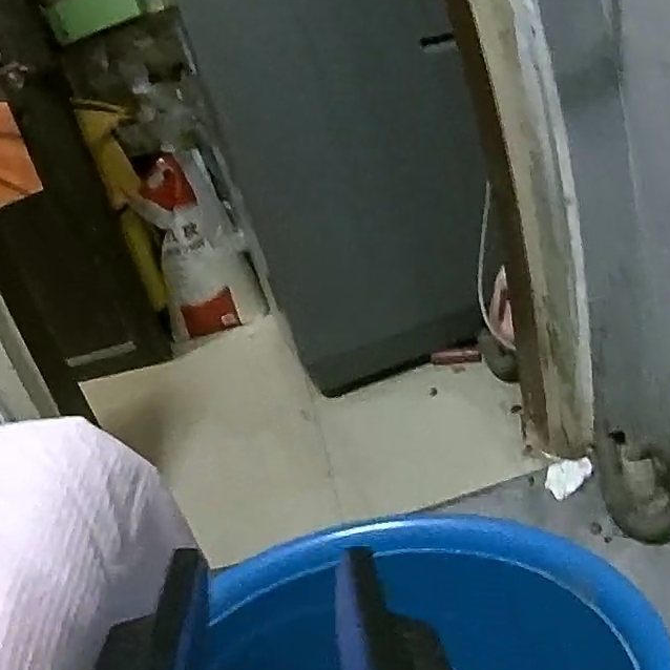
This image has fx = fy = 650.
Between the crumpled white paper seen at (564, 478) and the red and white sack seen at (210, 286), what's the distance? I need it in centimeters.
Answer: Approx. 105.6 centimeters.
